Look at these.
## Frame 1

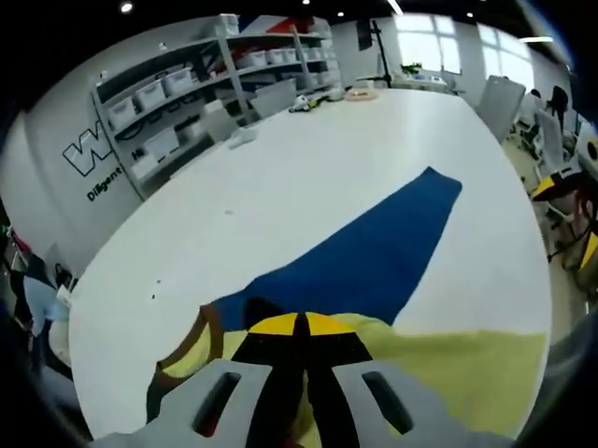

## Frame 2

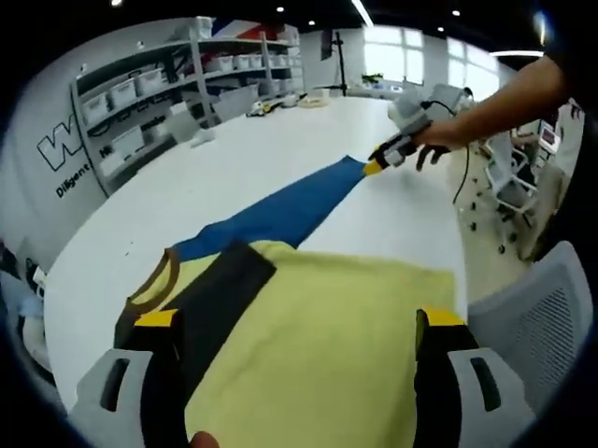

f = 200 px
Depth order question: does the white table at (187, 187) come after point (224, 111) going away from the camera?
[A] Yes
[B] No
[B] No
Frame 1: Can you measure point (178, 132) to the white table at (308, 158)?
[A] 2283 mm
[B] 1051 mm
[A] 2283 mm
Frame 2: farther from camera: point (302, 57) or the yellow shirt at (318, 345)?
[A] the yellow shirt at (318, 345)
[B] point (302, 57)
[B] point (302, 57)
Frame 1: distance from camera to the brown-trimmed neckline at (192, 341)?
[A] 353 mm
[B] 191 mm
[B] 191 mm
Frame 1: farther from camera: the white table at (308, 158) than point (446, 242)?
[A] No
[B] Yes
[B] Yes
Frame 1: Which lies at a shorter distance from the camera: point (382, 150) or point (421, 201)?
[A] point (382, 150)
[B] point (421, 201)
[B] point (421, 201)
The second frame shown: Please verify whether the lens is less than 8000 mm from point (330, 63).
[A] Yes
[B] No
[A] Yes
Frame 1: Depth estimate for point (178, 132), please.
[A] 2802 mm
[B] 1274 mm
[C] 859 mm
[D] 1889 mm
[D] 1889 mm
